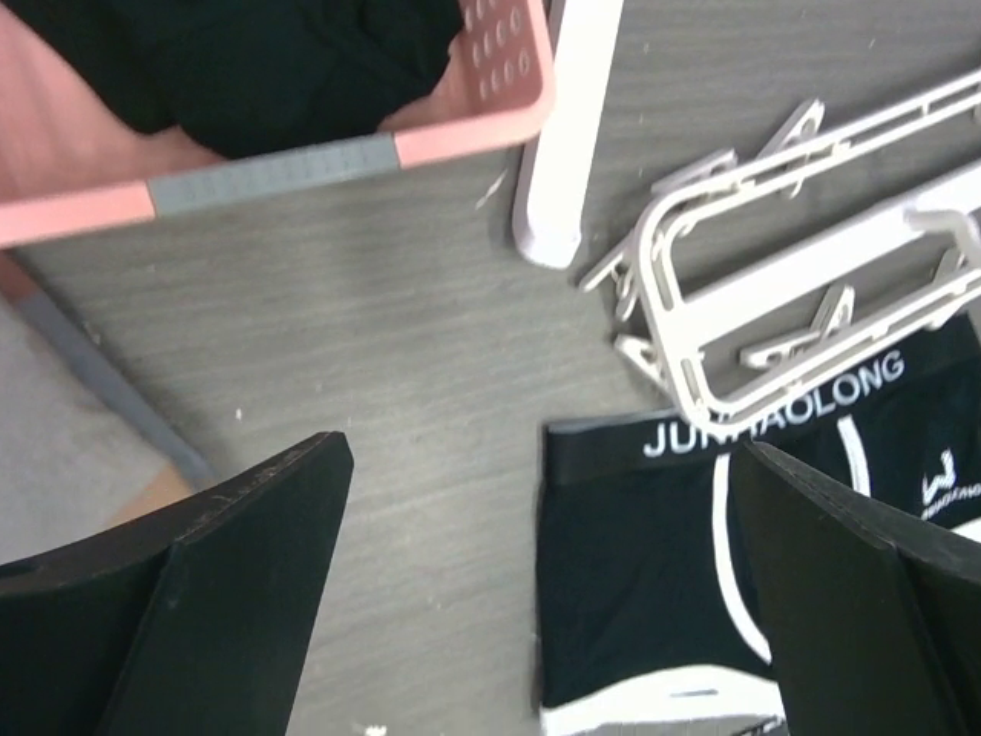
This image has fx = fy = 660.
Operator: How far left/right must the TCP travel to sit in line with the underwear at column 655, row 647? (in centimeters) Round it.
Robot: 7cm right.
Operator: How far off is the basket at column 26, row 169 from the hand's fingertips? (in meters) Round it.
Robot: Approximately 0.23m.
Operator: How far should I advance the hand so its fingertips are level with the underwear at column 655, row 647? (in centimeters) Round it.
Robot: Approximately 5cm.
